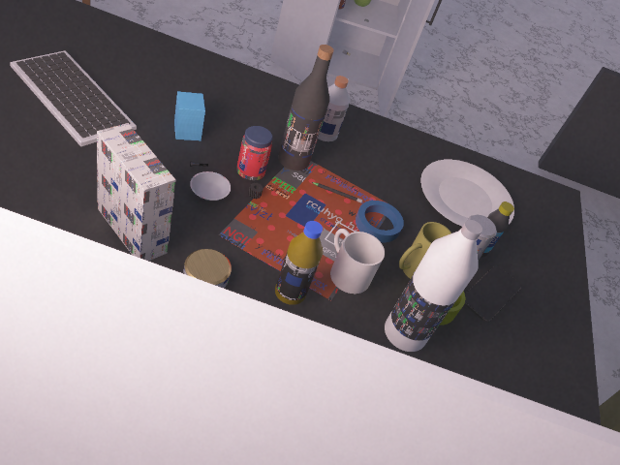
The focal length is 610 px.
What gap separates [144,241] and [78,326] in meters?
0.29

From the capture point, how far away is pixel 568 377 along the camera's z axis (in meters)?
1.21

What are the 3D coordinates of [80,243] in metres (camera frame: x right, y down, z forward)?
(-0.266, 0.013, 0.728)

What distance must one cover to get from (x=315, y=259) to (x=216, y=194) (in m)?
0.34

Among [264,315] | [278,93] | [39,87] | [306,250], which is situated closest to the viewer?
[264,315]

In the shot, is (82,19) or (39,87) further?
(82,19)

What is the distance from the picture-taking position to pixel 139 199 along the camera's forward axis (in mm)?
1036

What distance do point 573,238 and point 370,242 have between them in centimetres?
61.0

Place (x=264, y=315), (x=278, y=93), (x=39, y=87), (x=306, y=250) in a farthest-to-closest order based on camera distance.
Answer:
(x=278, y=93)
(x=39, y=87)
(x=306, y=250)
(x=264, y=315)

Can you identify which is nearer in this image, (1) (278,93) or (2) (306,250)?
(2) (306,250)

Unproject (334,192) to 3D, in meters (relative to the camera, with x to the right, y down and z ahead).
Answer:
(0.056, -0.092, 1.399)

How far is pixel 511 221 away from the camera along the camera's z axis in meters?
1.46

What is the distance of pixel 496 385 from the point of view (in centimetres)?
115.7

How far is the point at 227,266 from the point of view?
3.765ft

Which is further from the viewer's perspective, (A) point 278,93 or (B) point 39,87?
(A) point 278,93

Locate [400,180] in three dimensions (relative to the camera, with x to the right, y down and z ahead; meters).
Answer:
(0.221, -0.127, 1.492)

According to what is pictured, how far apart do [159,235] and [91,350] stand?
0.30 metres

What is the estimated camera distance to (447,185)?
151.7cm

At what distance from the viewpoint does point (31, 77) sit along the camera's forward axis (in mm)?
1389

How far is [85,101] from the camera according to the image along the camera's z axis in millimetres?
1382

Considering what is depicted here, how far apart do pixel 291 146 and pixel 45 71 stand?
1.910ft

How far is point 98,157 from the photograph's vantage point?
1.11m

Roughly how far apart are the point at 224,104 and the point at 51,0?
0.56 m
